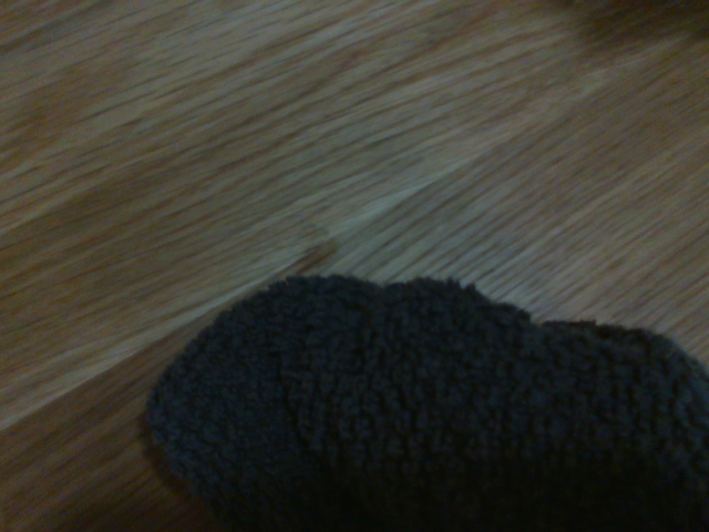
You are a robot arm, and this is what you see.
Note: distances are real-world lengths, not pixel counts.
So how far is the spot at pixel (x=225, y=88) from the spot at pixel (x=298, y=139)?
The 3D distance between the spot at pixel (x=225, y=88) and the spot at pixel (x=298, y=139) comes to 0.027 m.
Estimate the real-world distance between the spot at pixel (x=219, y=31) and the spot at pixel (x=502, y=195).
The segment joining the spot at pixel (x=219, y=31) and the spot at pixel (x=502, y=195) has a length of 0.098 m.
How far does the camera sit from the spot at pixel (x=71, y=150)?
The distance from the camera to the spot at pixel (x=71, y=150) is 0.192 m.
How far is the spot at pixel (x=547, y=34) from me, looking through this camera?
Relative to the camera, the spot at pixel (x=547, y=34) sits at a depth of 0.212 m.
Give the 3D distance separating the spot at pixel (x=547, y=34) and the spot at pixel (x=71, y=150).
The spot at pixel (x=71, y=150) lies at a distance from the spot at pixel (x=547, y=34) of about 0.147 m.
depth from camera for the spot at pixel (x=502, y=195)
The distance from the camera to the spot at pixel (x=502, y=195) is 0.198 m.
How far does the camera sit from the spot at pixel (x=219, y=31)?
Looking through the camera, the spot at pixel (x=219, y=31) is about 0.204 m away.
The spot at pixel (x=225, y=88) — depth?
Along the camera's viewing axis, the spot at pixel (x=225, y=88) is 0.200 m out.
